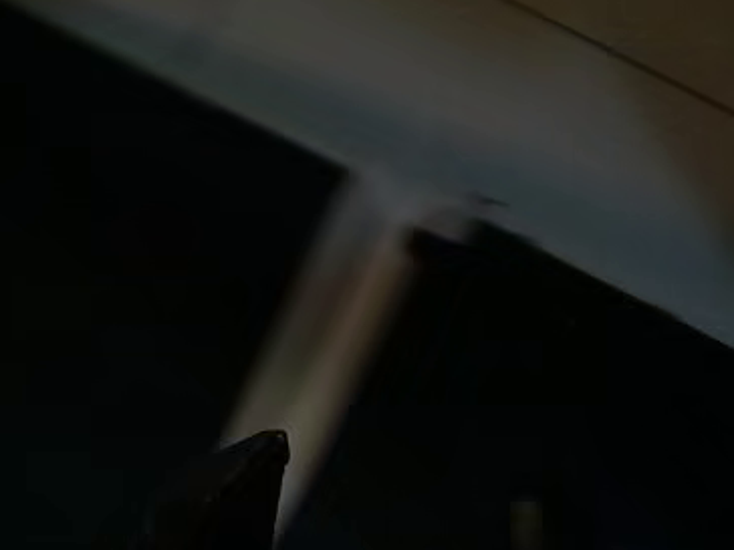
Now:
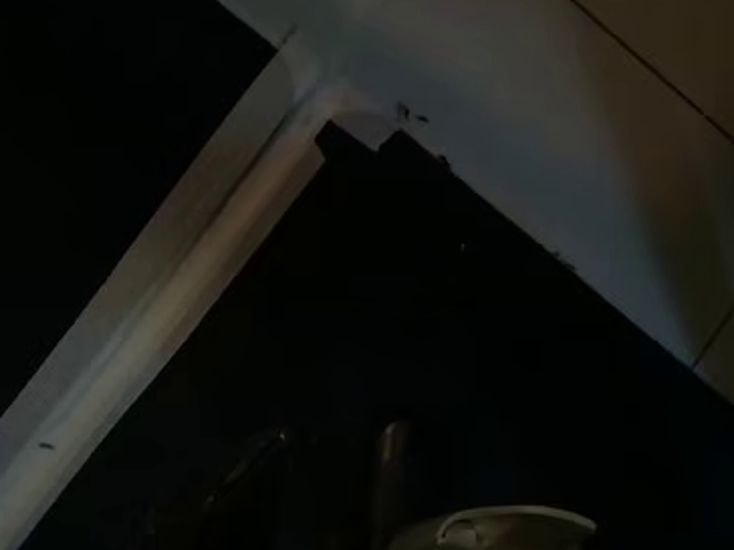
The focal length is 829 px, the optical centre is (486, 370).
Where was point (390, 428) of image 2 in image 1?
[523, 508]
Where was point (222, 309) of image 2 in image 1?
[347, 424]
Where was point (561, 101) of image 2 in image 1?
[631, 156]
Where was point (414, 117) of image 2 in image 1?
[493, 204]
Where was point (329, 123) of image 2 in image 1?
[417, 230]
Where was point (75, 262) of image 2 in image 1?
[209, 408]
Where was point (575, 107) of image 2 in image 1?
[646, 159]
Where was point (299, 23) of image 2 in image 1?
[368, 143]
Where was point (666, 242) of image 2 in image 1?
out of view
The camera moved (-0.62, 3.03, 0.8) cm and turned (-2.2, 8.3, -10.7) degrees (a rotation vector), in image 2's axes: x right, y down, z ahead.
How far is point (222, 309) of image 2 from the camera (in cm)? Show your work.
In image 1: (347, 424)
Lens distortion: small
Corrected for the turn = (347, 424) rotated by (2.2, -8.3, 10.7) degrees = (215, 354)
Parallax in y = 354 − 309 = 45 px
Pixels from centre = 354 − 370 = -16 px
Depth = (focal length × move down − pixels from centre × move ahead) ÷ parallax = (829 × 3.03 − (-16) × 0.8) ÷ 45 = (2511.87 − (-12.8)) ÷ 45 = 2524.67 ÷ 45 = 56.1 cm
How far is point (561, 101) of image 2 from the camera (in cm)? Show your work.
In image 1: (631, 156)
Lens distortion: small
Corrected for the turn = (631, 156) rotated by (2.2, -8.3, 10.7) degrees = (551, 145)
Parallax in y = 145 − 101 = 44 px
Pixels from centre = 145 − 370 = -225 px
Depth = (focal length × move down − pixels from centre × move ahead) ÷ parallax = (829 × 3.03 − (-225) × 0.8) ÷ 44 = (2511.87 − (-180)) ÷ 44 = 2691.87 ÷ 44 = 61.2 cm
